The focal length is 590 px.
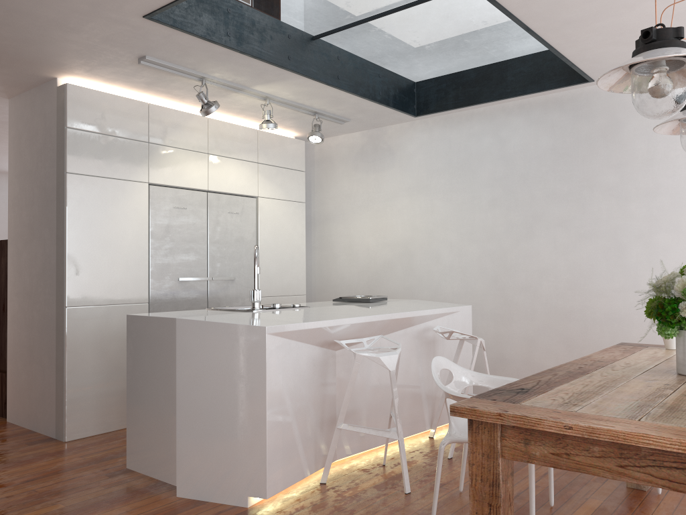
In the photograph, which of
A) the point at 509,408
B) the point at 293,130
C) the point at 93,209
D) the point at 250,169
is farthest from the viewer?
the point at 293,130

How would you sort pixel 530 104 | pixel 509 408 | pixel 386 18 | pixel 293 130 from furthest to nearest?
pixel 293 130 → pixel 530 104 → pixel 386 18 → pixel 509 408

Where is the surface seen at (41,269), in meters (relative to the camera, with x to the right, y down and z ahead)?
(-2.16, 0.08, 4.26)

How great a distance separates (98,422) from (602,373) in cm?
340

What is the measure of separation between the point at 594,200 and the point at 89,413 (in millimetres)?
3948

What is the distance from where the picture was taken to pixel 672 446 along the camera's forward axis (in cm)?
139

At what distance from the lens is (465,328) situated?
14.5 feet

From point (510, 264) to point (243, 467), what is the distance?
2.85m

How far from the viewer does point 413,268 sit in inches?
213

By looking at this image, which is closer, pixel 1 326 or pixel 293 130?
pixel 1 326

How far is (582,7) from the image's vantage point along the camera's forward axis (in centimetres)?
311

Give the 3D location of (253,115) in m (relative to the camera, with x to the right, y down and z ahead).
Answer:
(-0.78, -1.24, 5.18)

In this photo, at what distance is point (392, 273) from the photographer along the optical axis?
555 centimetres

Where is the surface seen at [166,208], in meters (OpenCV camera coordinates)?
(-1.39, -0.38, 4.67)

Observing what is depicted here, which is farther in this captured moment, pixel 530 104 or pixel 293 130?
pixel 293 130

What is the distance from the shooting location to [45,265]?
4220 mm

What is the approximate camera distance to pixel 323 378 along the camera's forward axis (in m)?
3.29

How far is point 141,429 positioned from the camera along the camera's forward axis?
10.5 feet

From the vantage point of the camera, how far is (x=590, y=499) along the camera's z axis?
2.93 m

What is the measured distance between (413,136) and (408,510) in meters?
3.50

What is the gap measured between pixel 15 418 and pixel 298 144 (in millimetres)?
3380

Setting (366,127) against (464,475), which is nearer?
(464,475)

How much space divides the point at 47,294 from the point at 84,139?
1.12 m
